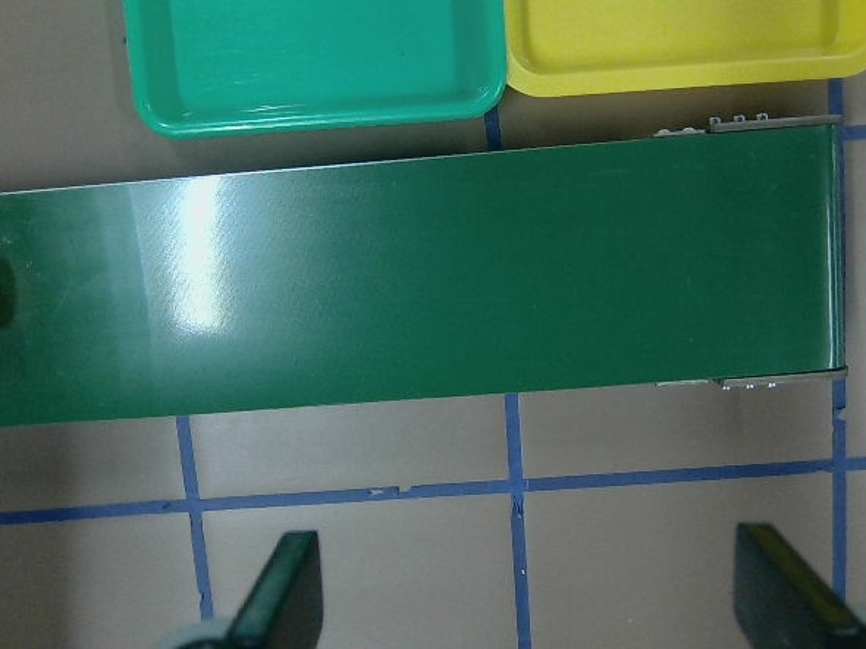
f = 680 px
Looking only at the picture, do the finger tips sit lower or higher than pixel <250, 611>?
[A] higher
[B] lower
A
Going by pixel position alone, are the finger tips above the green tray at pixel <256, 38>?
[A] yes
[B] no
B
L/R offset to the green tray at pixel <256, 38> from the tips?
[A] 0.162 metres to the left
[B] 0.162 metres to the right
A
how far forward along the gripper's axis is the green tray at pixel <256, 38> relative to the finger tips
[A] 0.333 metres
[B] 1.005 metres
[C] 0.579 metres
A
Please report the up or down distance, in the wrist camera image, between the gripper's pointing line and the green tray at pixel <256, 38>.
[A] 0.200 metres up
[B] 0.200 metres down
A
